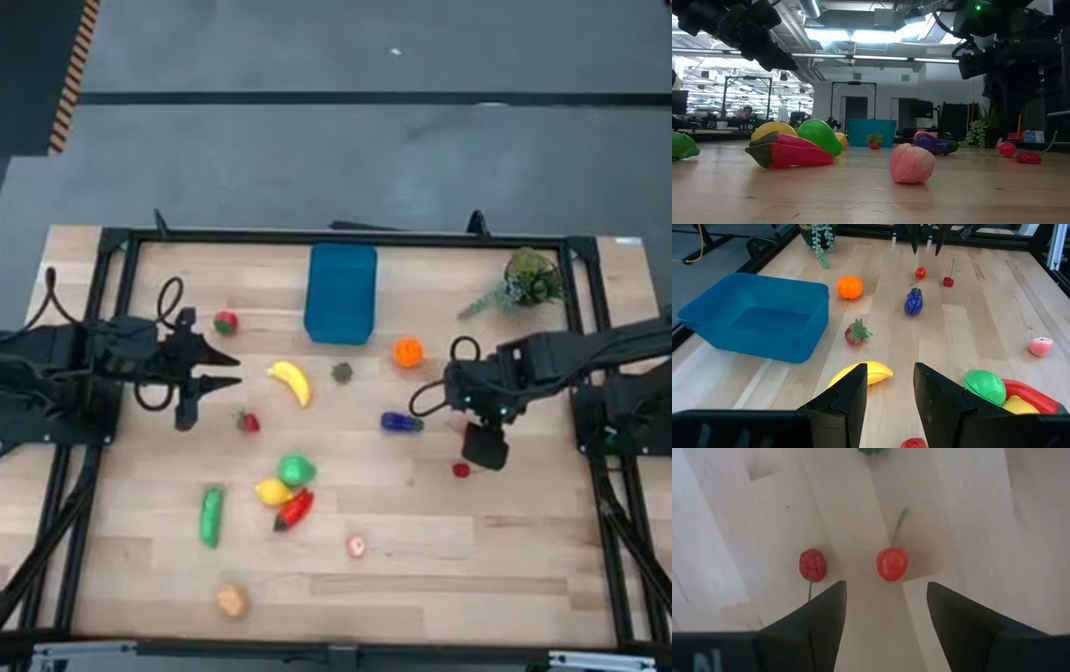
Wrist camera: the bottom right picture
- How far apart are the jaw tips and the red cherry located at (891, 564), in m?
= 0.04
